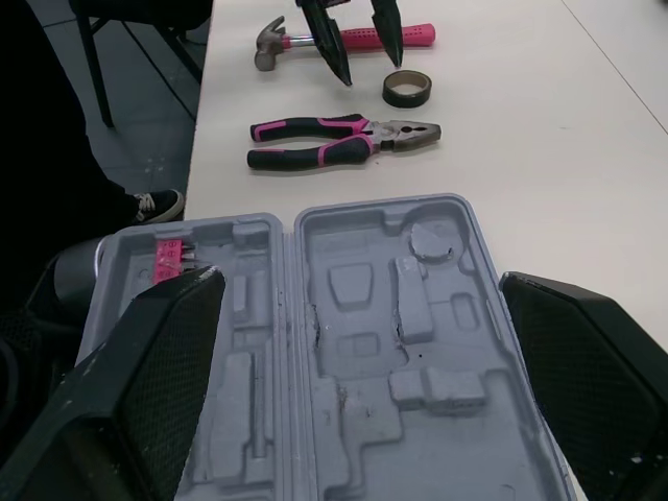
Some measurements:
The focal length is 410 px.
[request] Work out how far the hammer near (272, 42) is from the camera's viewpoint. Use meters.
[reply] Close to 0.403 m.
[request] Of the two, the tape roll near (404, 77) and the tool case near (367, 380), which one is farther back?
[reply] The tape roll, by depth.
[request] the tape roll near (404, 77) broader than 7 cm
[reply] No
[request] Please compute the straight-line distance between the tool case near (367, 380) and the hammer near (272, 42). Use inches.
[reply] roughly 13.4 in
